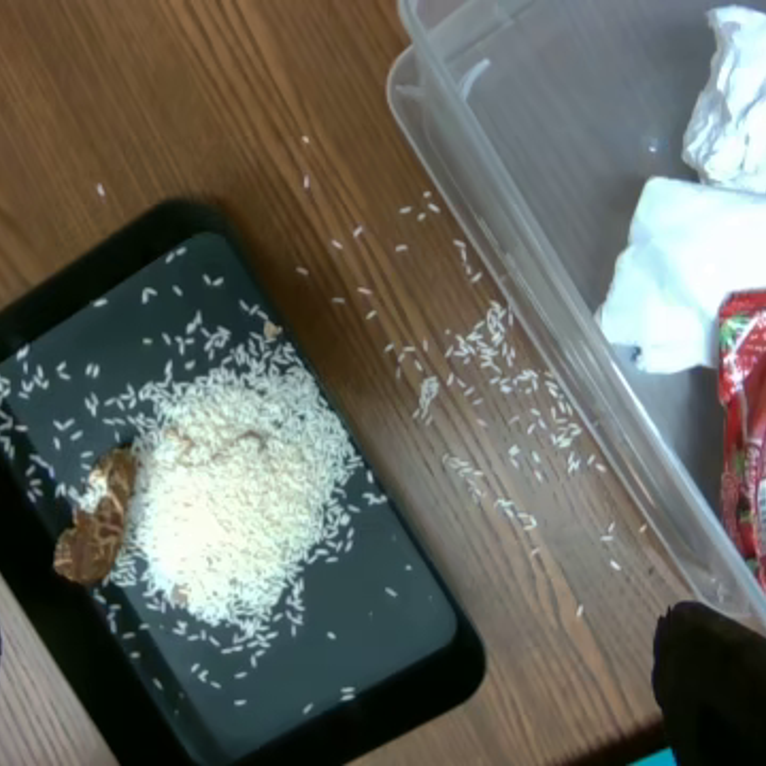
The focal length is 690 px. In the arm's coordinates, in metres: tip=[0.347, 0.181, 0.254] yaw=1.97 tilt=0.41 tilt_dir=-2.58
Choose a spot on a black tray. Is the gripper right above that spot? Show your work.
Black tray: at (401, 652)
Where the gripper would land: (363, 425)
Gap right in the image ≈ 0.021 m
Gap up in the image ≈ -0.118 m
Image right, in the arm's axes = (cos(yaw), sin(yaw)) = (cos(1.97), sin(1.97)) = (-0.389, 0.921)
Image up, in the arm's axes = (-sin(yaw), cos(yaw)) = (-0.921, -0.389)
Move = gap right * image right + gap up * image up = 0.021 * (-0.389, 0.921) + (-0.118) * (-0.921, -0.389) = (0.101, 0.065) m
Goal = tip + move = (0.347, 0.181) + (0.101, 0.065) = (0.448, 0.246) m
Distance to move = sqrt(0.101^2 + 0.065^2) = 0.120 m
Lined up (within 0.02 m)? 0.120 >= 0.02, so no
